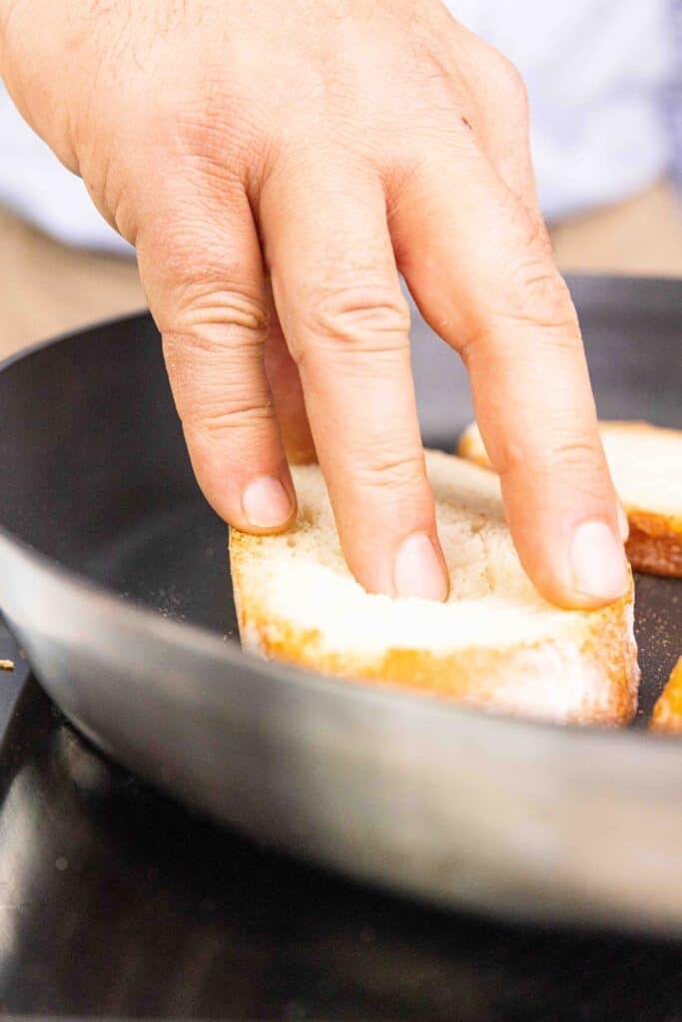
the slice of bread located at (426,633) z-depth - 0.28 metres.
